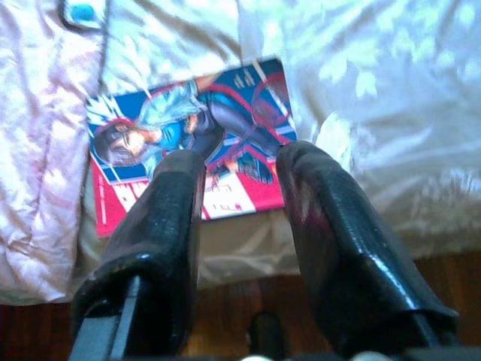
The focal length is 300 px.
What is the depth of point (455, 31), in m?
0.306
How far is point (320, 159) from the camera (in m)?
0.078
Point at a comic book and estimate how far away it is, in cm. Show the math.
Pixel: (229, 116)
Edge pixels: (91, 165), (294, 130)
Span in the image = √((294 - 91)² + (165 - 130)²) = 206 px
Real span ≈ 19.9 cm
Distance from the camera = focal length · real span / span in the image = 300 · 19.9 / 206 = 29.0 cm
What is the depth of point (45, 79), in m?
0.315
